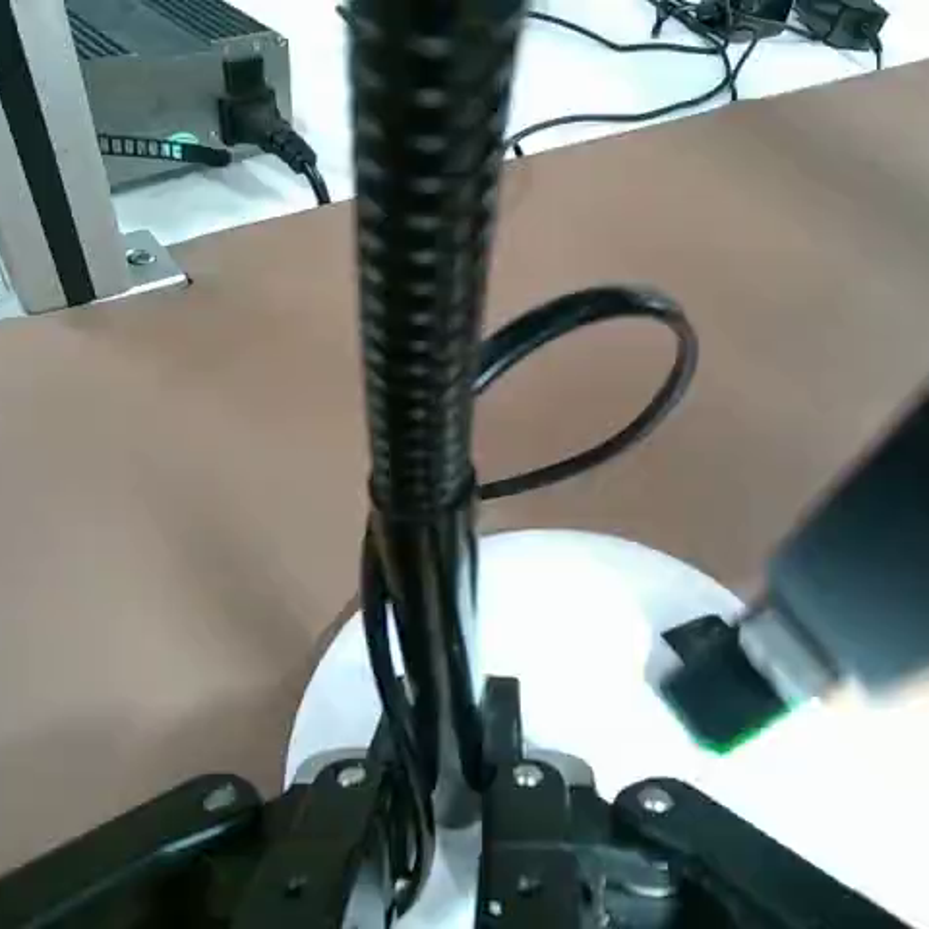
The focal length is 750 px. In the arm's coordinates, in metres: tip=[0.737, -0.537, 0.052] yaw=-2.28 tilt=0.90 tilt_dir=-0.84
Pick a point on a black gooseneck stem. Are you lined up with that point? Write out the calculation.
Black gooseneck stem: pixel (420, 291)
Where the gripper would land if it went straight down: (442, 795)
Error right in the image: about -0.014 m
Error up in the image: about -0.022 m (measured parallel to the ground, though from here the point appears above the landing spot)
Image right, in the arm's axes = (cos(yaw), sin(yaw)) = (cos(-2.28), sin(-2.28)) = (-0.651, -0.759)
Image up, in the arm's axes = (-sin(yaw), cos(yaw)) = (0.759, -0.651)
Move = error right * image right + error up * image up = -0.014 * (-0.651, -0.759) + (-0.022) * (0.759, -0.651) = (-0.008, 0.025) m
New position = tip + move = (0.737, -0.537) + (-0.008, 0.025) = (0.729, -0.512) m
Length of the move = sqrt((-0.008)^2 + 0.025^2) = 0.026 m
Lined up (within 0.02 m)? 0.026 >= 0.02, so no
